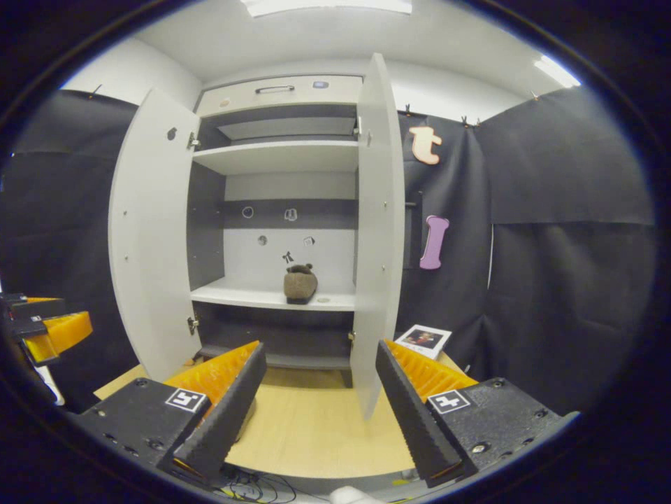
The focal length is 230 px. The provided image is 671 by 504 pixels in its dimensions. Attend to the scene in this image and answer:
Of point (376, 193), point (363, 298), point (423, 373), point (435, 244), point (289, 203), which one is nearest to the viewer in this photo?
point (423, 373)

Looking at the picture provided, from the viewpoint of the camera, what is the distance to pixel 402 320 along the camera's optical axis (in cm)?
106.3

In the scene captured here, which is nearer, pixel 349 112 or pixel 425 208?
pixel 349 112

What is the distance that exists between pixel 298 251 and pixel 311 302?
308 millimetres

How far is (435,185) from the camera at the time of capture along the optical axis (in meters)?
1.049

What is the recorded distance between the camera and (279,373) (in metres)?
0.621

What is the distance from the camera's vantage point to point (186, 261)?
20.07 inches

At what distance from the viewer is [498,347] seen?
0.868m

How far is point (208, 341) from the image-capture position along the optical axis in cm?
58.0

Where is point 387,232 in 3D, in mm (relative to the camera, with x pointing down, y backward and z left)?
(-30, -297, -71)

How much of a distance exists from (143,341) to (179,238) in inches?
12.27

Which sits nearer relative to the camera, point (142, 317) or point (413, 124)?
point (142, 317)

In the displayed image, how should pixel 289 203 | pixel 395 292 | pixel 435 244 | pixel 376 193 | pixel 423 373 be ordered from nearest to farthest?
pixel 423 373 → pixel 395 292 → pixel 376 193 → pixel 289 203 → pixel 435 244

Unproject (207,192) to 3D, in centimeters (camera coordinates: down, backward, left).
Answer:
(-22.0, -61.5, 40.9)

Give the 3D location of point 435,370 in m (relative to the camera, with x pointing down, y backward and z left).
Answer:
(0.070, -0.095, -0.055)

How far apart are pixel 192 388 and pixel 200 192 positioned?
0.668 m

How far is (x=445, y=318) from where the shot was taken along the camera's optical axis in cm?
105.7

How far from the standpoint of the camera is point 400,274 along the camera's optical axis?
275 mm

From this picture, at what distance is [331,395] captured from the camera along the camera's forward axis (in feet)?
1.740

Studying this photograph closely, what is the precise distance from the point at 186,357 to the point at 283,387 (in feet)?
0.999

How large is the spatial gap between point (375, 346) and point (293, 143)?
0.550 m

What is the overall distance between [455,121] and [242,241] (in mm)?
1445

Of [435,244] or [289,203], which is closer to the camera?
[289,203]
